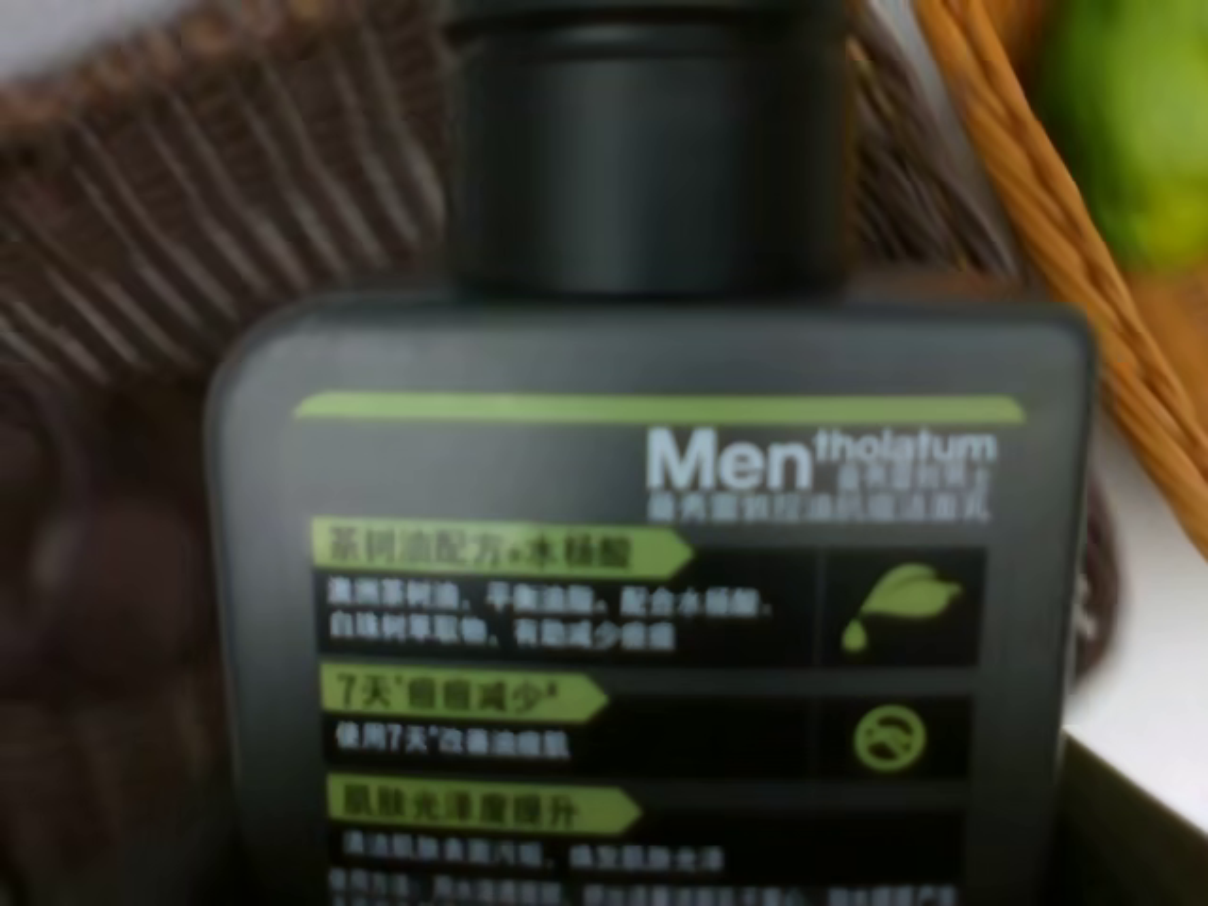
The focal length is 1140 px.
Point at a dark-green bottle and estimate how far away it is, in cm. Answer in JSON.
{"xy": [652, 565], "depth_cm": 7.4}
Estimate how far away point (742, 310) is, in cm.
7.2
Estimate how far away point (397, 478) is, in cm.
7.4
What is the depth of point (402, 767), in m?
0.077
